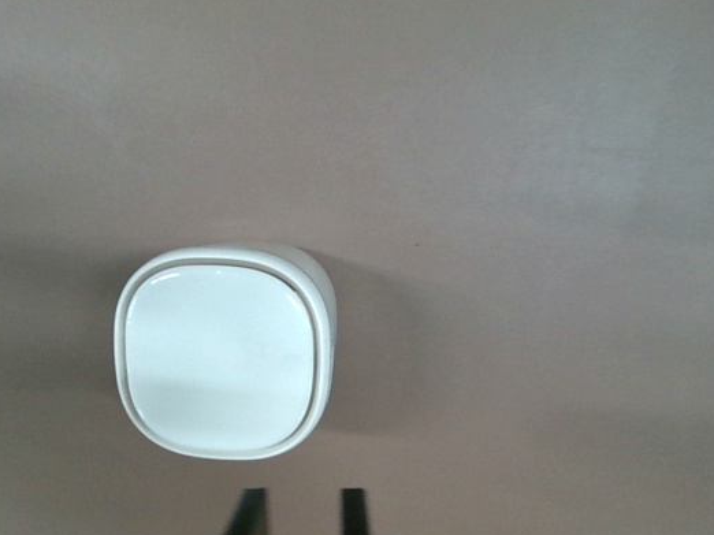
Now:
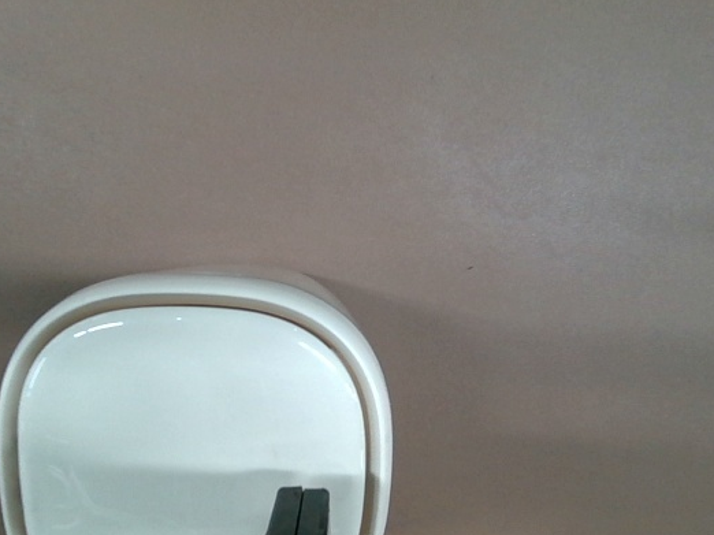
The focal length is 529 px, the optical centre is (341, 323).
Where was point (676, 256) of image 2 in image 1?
[570, 237]
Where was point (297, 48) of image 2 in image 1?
[295, 92]
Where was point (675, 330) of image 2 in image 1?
[570, 291]
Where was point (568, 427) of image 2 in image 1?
[491, 361]
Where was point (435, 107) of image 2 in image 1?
[391, 131]
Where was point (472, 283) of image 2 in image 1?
[419, 255]
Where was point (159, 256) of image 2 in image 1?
[203, 235]
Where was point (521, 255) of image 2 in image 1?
[455, 235]
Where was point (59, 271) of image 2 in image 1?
[137, 245]
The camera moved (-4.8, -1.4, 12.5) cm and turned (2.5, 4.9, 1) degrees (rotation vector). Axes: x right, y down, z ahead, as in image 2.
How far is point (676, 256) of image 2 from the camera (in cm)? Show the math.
Match in image 1: (570, 237)
Lens distortion: small
With the camera's turn undone = (570, 237) rotated by (-2.5, -4.9, -1) degrees = (516, 259)
Parallax in x = 516 - 676 = -160 px
Pixels from centre = 516 - 341 = 175 px
Depth = (focal length * move right - pixels from centre * move ahead) / parallax = (529 * (-4.8) - 175 * 12.5) / (-160) = (-2539.2 - 2187.5) / (-160) = -4726.7 / (-160) = 29.5 cm
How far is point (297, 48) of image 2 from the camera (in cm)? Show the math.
Match in image 1: (295, 92)
Lens distortion: small
With the camera's turn undone = (295, 92) rotated by (-2.5, -4.9, -1) degrees = (246, 118)
Parallax in y = 118 - 48 = 70 px
Pixels from centre = 118 - 323 = -205 px
Depth = (focal length * move down - pixels from centre * move ahead) / parallax = (529 * (-1.4) - (-205) * 12.5) / 70 = (-740.6 - (-2562.5)) / 70 = 1821.9 / 70 = 26.0 cm
